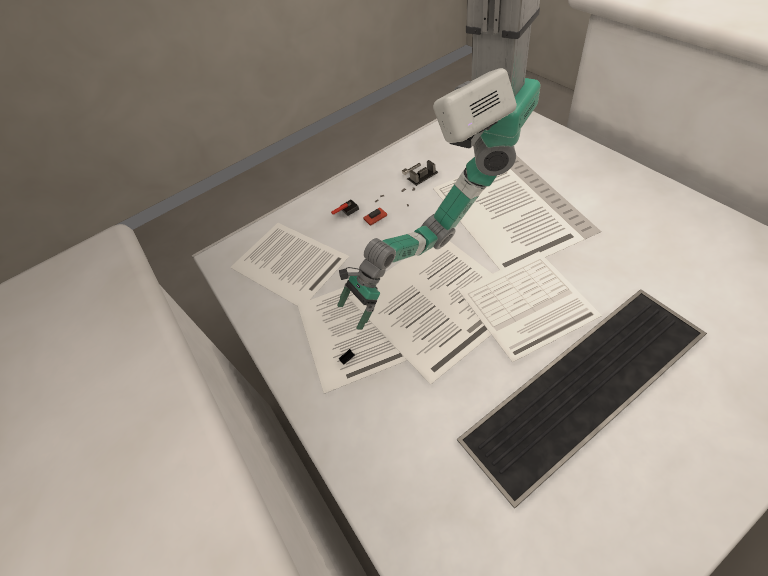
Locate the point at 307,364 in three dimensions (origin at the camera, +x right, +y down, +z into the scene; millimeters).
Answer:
(-284, 284, 1622)

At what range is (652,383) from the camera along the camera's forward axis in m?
1.400

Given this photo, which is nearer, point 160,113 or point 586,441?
point 586,441

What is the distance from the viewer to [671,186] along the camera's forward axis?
1.894 metres

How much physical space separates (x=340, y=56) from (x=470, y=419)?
338.8 cm

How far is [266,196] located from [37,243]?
1696mm

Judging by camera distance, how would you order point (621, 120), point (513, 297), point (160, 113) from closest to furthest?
point (513, 297), point (621, 120), point (160, 113)

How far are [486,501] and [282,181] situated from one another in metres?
2.912

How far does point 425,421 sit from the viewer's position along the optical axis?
4.694 feet

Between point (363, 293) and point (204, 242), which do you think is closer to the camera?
point (363, 293)

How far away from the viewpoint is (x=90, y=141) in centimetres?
302.8

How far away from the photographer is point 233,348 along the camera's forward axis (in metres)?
2.610

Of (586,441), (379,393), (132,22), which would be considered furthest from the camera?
(132,22)

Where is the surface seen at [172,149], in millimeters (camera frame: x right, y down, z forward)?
(-1638, -1072, 3379)

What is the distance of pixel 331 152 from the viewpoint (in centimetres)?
365.6

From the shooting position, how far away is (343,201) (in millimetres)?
2141

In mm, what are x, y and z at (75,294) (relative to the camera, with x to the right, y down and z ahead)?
(-860, 18, 1217)

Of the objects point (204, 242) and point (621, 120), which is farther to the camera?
point (204, 242)

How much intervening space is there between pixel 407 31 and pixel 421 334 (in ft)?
11.178

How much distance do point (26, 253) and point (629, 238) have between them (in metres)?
3.916

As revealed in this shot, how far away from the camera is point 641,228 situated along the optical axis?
178.0cm

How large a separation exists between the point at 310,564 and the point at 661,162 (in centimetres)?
216.6

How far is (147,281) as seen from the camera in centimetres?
121.8
